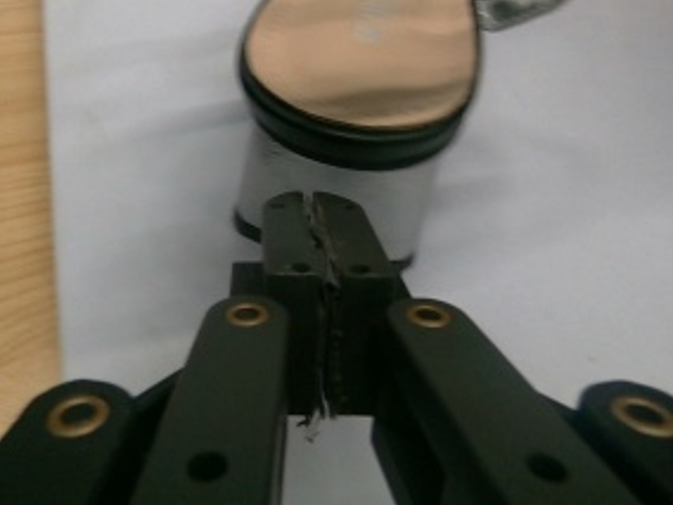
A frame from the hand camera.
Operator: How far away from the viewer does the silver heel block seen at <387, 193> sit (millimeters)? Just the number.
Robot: 105
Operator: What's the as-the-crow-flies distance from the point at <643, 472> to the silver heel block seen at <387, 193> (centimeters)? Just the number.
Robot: 6.3
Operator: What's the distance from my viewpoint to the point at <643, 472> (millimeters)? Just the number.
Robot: 56
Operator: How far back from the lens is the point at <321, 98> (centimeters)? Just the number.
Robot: 10.2
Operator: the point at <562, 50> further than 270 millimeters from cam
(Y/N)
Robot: N
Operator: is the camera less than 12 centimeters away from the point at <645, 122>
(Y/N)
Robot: N
